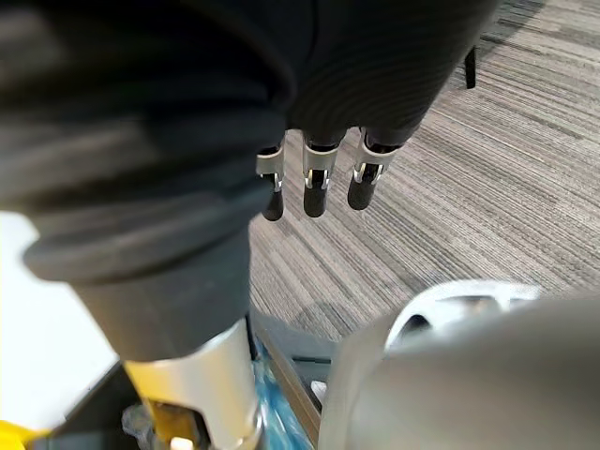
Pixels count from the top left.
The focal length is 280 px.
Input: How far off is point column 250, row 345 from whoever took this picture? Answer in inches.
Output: 3.5 in.
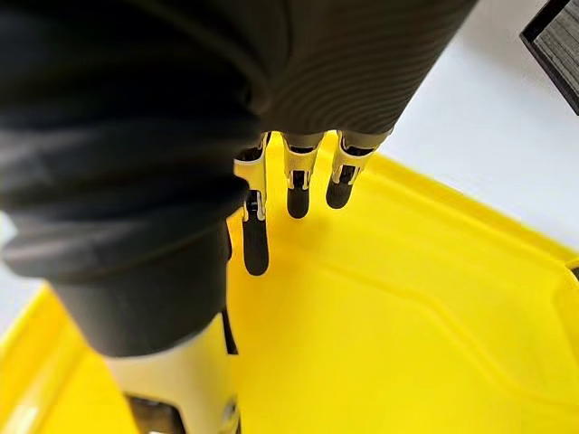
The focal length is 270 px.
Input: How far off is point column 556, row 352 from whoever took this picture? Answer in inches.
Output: 8.8 in.
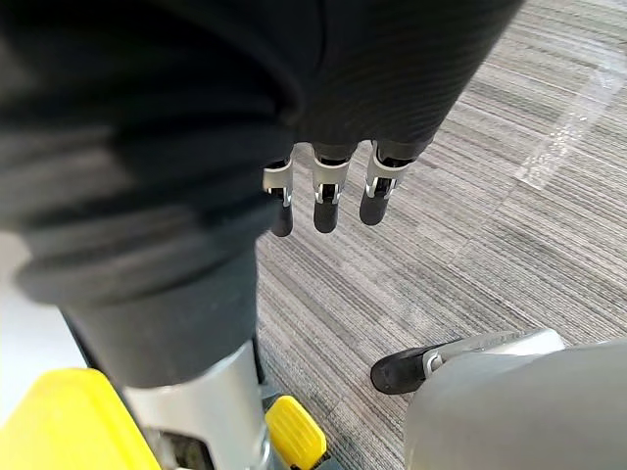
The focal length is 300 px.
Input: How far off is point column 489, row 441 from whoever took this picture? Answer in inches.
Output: 4.9 in.
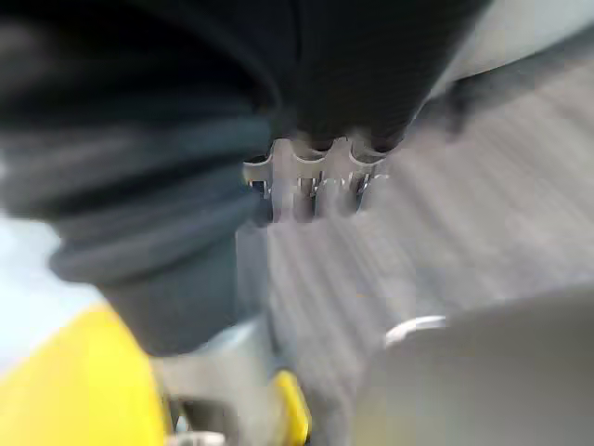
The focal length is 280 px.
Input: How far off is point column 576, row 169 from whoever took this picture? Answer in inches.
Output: 20.2 in.
